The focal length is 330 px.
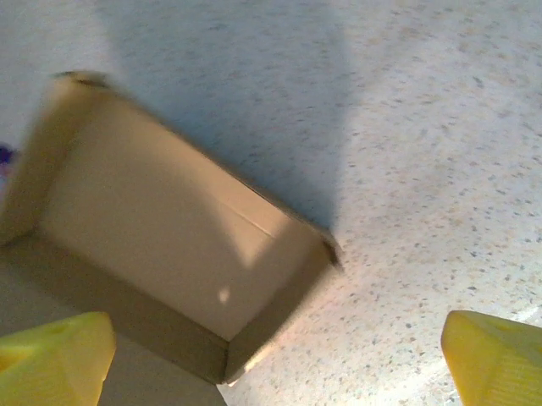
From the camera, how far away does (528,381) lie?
6.4cm

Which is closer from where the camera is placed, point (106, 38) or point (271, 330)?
point (271, 330)

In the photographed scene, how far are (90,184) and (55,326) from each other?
7.77 inches

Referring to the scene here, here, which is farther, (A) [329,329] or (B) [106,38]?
(B) [106,38]

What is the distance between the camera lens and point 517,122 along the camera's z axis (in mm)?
199

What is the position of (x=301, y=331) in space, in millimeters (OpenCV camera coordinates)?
(24, 102, 270)

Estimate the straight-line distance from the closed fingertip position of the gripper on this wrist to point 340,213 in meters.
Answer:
0.165

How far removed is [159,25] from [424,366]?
1.151ft

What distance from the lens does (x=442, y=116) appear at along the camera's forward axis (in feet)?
0.702

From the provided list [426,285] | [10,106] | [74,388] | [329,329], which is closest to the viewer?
[74,388]

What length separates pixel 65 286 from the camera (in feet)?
0.815

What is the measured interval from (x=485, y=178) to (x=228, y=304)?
21.4 cm

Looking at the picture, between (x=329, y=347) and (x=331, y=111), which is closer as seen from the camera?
(x=331, y=111)

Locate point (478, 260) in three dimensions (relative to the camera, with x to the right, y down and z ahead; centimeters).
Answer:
(13.4, 3.5, 21.5)

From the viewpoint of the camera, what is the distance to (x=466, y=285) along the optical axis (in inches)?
8.62

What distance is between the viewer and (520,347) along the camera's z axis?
0.068 metres

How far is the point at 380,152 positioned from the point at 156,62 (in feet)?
0.700

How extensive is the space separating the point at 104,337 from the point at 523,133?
0.239m

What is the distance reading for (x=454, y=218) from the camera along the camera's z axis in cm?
21.8

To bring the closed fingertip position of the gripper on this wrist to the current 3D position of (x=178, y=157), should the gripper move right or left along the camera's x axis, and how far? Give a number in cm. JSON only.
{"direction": "left", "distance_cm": 7.2}

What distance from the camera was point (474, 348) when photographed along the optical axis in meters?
0.080

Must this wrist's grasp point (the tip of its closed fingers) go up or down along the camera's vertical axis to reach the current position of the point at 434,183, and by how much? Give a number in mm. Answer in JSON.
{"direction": "up", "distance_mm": 50}

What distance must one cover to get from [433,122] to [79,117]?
9.48 inches

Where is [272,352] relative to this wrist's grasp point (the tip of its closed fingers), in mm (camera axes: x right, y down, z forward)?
(-1, 90, 190)

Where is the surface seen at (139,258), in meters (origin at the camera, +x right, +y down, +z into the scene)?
(-0.111, 0.043, 0.275)

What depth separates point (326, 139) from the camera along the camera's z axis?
0.245 m

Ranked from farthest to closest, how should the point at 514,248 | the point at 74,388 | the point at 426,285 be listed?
the point at 426,285 > the point at 514,248 > the point at 74,388
